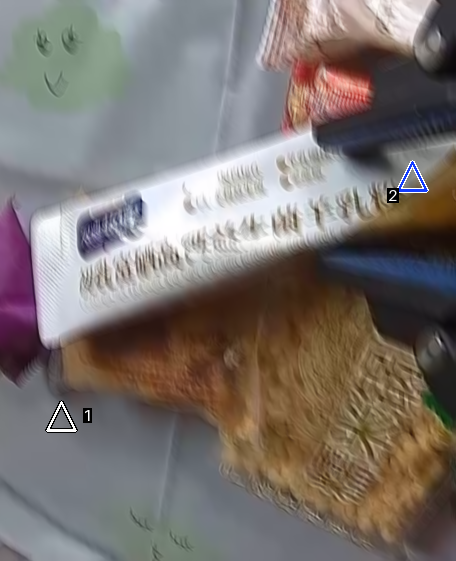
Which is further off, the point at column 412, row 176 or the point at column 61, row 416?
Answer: the point at column 61, row 416
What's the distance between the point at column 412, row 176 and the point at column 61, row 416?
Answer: 19.1 centimetres
